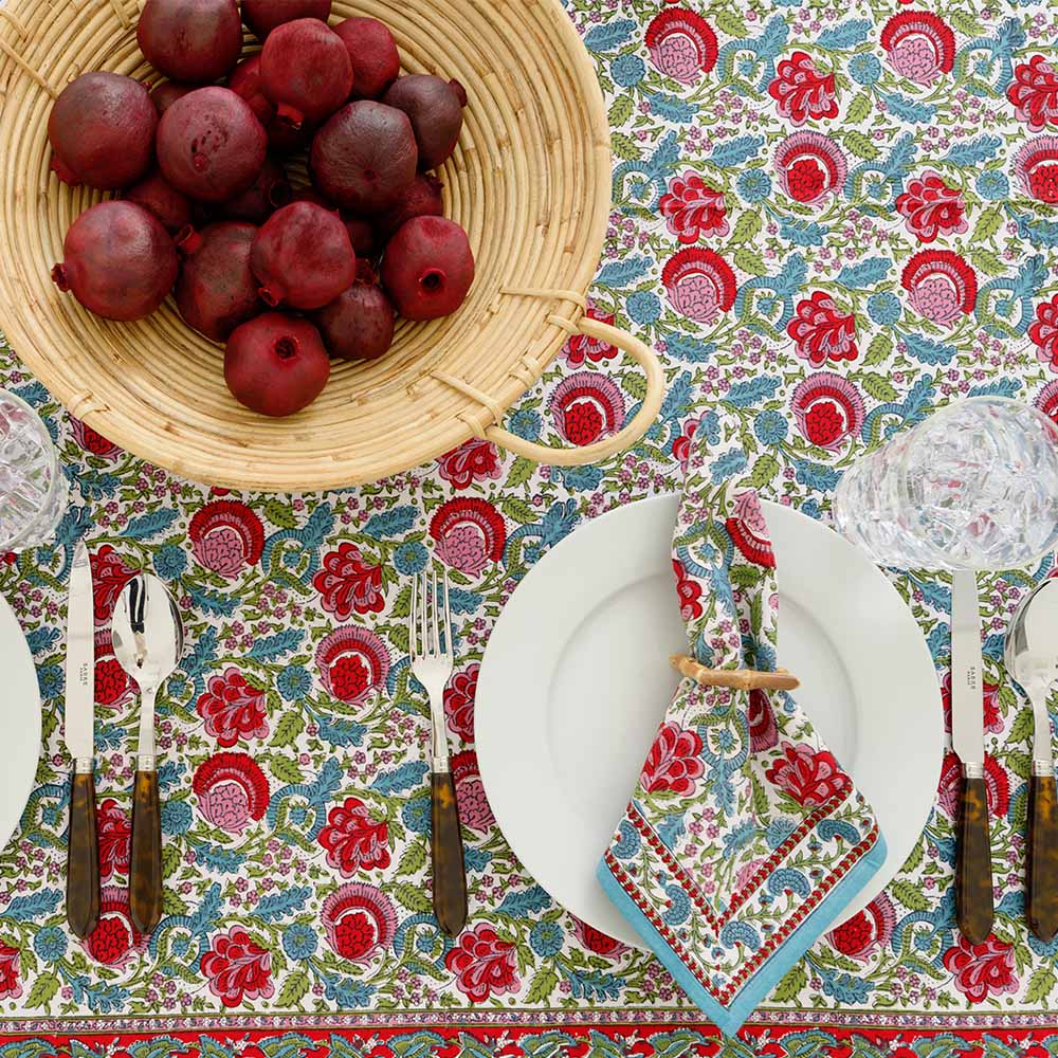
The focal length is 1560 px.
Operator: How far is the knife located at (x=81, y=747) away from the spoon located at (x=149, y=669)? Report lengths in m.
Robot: About 0.061 m.
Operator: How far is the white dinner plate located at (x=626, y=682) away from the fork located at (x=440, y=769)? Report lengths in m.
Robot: About 0.124 m.
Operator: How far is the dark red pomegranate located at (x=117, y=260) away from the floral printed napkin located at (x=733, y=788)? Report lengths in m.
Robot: About 0.459 m.
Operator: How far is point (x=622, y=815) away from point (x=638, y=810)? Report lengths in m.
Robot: About 0.029 m.
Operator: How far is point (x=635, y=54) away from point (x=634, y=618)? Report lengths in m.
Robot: About 0.360 m.
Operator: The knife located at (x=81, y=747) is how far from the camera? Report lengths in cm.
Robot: It's about 93.2 cm away.
